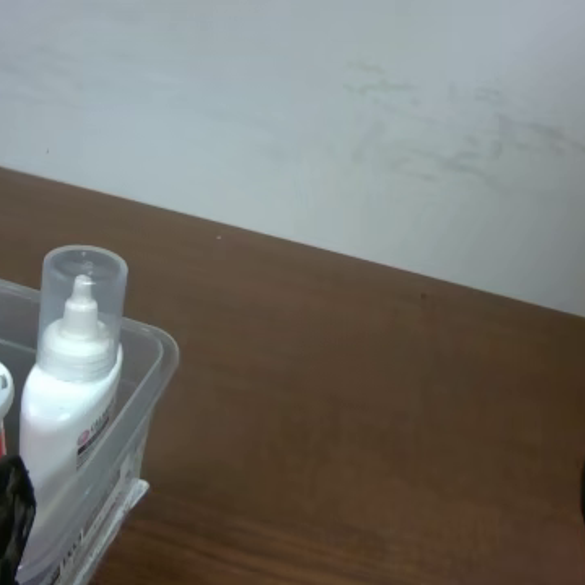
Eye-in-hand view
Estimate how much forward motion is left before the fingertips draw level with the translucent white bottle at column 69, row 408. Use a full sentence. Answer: The forward distance from the fingertips along the tool axis to the translucent white bottle at column 69, row 408 is 80 mm.
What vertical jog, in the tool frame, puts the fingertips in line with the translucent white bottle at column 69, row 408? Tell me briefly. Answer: Shift 45 mm down.
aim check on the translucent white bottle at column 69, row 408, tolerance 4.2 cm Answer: No
